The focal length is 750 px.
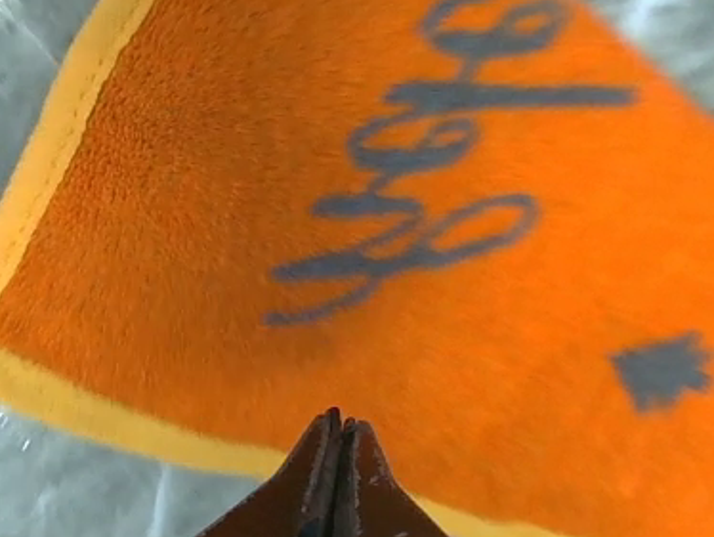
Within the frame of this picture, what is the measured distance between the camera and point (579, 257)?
0.612ft

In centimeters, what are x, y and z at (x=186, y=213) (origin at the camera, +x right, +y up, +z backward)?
(-3.4, 1.1, -15.4)

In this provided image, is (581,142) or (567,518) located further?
(567,518)

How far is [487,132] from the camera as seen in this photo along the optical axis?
0.17 meters

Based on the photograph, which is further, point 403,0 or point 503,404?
point 503,404

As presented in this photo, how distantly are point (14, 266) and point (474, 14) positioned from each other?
0.345 ft

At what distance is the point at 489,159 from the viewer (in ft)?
0.56

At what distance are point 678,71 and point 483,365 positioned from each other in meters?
0.08

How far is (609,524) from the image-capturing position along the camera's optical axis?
0.731 feet

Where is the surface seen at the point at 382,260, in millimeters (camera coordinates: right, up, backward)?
(6, 1, -170)

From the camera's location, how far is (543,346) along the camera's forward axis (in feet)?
0.63

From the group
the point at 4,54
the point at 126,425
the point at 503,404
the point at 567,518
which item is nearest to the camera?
the point at 4,54

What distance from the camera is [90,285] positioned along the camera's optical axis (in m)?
0.15

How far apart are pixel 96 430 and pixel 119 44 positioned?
0.268 ft

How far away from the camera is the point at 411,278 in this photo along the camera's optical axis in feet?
0.57

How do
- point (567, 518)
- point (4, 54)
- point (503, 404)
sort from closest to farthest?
point (4, 54)
point (503, 404)
point (567, 518)

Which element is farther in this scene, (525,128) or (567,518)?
(567,518)

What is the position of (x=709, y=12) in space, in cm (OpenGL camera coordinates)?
(8.2, 5.9, -17.7)

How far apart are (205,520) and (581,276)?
0.371 ft

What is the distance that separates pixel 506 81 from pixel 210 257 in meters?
0.07

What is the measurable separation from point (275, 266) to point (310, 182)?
0.02 m

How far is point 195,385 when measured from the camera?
16.7cm

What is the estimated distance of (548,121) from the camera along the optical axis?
0.562 ft
